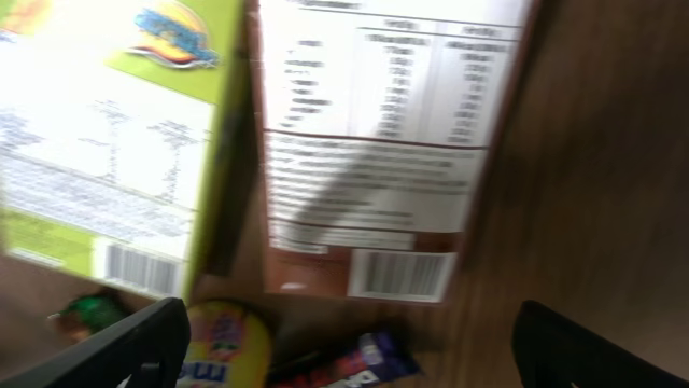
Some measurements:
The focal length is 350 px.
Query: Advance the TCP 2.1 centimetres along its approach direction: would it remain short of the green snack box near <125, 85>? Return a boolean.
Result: true
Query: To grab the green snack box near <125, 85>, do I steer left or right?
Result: I'm going with left.
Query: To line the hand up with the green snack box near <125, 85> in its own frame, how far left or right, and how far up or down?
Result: Shift 6.9 centimetres left and 5.5 centimetres up.
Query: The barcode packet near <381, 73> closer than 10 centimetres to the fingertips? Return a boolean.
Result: true
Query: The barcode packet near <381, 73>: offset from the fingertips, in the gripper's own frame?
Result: It's 1.0 centimetres right, 5.9 centimetres up and 3.2 centimetres forward in the gripper's frame.
